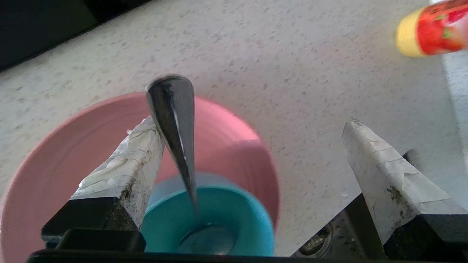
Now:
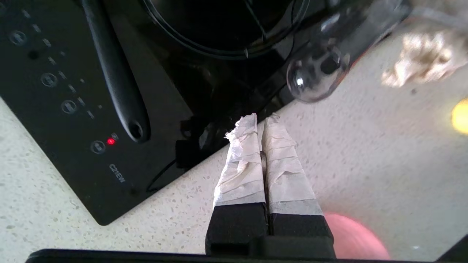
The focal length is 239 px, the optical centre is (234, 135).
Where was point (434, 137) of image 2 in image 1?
[376, 55]
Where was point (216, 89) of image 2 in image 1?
out of view
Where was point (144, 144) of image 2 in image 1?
out of view
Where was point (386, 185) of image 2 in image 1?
[324, 105]
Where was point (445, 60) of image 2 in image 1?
out of view
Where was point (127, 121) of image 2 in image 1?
out of view
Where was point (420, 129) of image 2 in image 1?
[363, 43]
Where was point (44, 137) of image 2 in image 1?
out of view
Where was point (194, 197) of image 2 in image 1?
[59, 97]
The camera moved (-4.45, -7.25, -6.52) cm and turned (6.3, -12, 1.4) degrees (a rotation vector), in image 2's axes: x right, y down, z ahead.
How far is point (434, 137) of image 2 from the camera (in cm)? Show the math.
Match in image 1: (376, 55)
Lens distortion: small
Without the rotation = (376, 55) rotated by (-6.3, 12, -1.4) degrees = (446, 68)
Shift in y = 68 - 137 = -69 px
Pixels from centre = 68 - 135 = -67 px
Depth = (focal length · move down - pixels from centre · move ahead) / shift = (239 · (-7.25) - (-67) · (-6.52)) / (-69) = (-1732.75 - 436.84) / (-69) = -2169.59 / (-69) = 31.4 cm
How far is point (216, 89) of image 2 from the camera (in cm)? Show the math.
Match in image 1: out of view, so can't triangulate
Depth ≈ 25.6 cm
